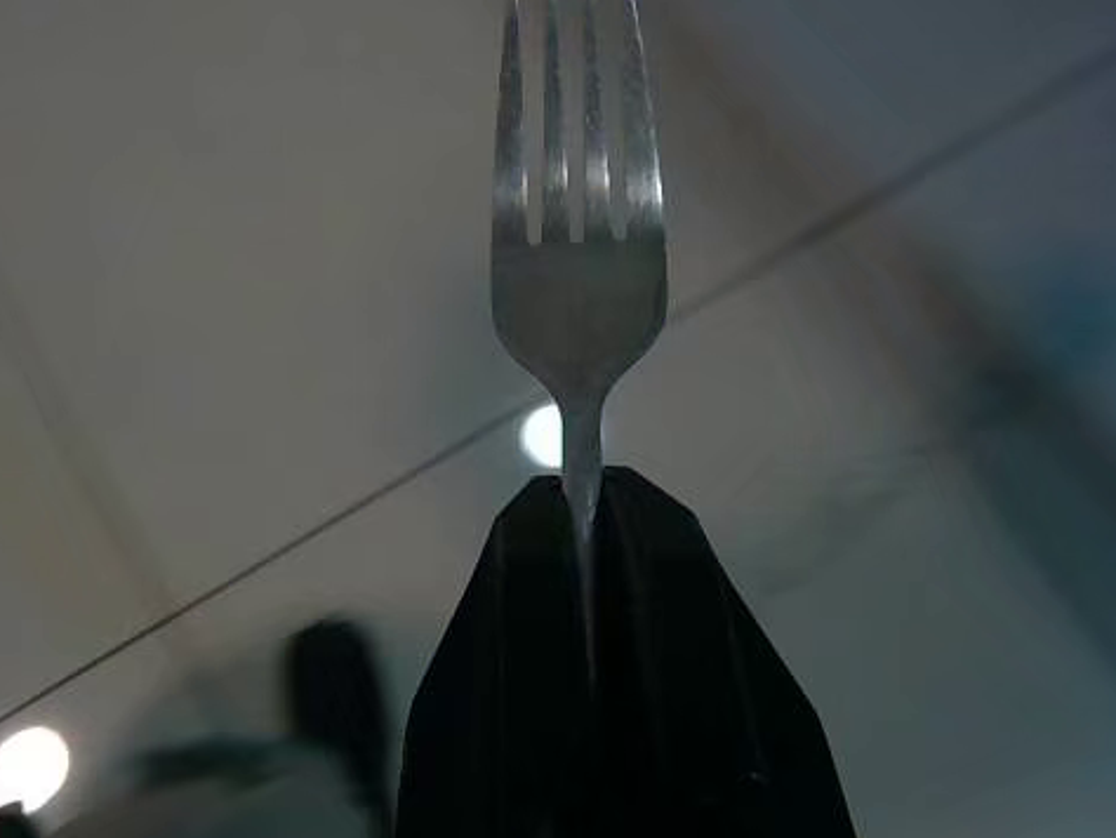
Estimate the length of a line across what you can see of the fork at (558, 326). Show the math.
True size ≈ 2.2 cm
Opposite edges: (495, 326), (660, 326)
Size in the image = 660 − 495 = 165 px
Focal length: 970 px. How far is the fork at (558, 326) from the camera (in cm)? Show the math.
Distance from the camera = focal length × true size / size in the image = 970 × 2.2 / 165 = 12.9 cm
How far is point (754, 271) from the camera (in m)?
0.828
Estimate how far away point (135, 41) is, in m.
0.834
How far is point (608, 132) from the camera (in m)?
0.126
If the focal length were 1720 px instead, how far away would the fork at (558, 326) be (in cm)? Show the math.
Distance from the camera = focal length × true size / size in the image = 1720 × 2.2 / 165 = 22.9 cm
